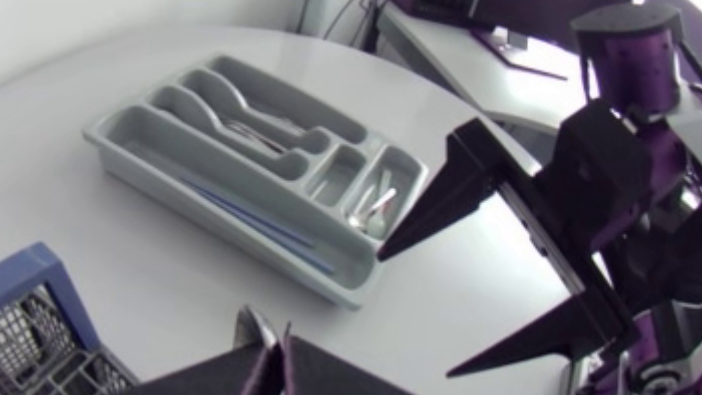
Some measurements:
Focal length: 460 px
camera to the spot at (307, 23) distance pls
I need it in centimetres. 94.6 centimetres
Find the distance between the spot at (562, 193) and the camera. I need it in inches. 8.9 inches
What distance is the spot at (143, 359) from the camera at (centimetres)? 34.0 centimetres
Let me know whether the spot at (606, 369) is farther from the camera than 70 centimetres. No
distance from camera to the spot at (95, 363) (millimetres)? 215 millimetres
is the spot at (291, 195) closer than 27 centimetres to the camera No
